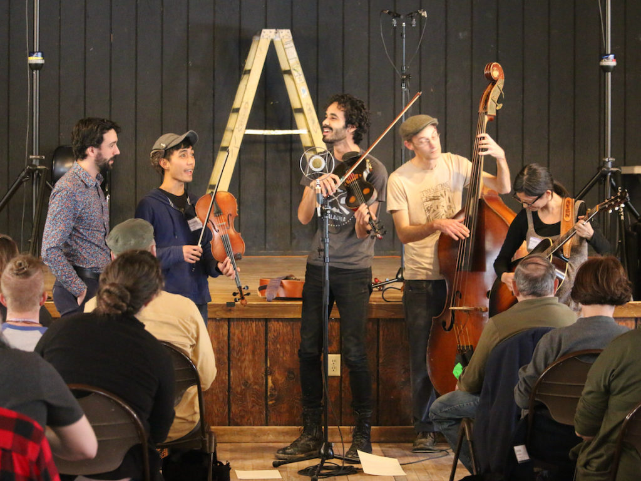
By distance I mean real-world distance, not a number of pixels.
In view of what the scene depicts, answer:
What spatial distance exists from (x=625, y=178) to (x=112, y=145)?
6.47 metres

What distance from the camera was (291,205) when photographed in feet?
39.6

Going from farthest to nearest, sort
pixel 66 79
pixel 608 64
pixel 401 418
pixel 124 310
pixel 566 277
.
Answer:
pixel 66 79 → pixel 608 64 → pixel 401 418 → pixel 566 277 → pixel 124 310

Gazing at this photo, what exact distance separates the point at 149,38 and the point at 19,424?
370 inches

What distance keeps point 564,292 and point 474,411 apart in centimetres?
102

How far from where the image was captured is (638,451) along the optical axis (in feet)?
11.8

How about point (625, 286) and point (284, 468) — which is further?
point (284, 468)

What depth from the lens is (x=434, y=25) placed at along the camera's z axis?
12.0 meters

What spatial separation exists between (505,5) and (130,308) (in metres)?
8.76

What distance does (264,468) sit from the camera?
626 centimetres

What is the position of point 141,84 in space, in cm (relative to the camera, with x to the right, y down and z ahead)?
(-141, -123, 1182)

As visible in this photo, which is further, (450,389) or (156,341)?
(450,389)

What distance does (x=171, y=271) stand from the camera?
20.2ft

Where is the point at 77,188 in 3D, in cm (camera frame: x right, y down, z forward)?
(-97, -21, 598)

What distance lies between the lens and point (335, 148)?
6476 millimetres

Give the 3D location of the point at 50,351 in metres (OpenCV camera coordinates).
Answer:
(-0.66, 0.27, 3.67)

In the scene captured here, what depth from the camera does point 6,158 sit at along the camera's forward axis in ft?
38.8

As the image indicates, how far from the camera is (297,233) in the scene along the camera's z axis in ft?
39.6

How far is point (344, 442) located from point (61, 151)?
4.83 metres

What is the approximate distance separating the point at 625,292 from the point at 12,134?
8.35 meters

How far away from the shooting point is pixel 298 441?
650 centimetres

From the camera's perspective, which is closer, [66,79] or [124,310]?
[124,310]

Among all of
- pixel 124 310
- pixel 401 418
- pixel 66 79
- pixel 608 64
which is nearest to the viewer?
pixel 124 310
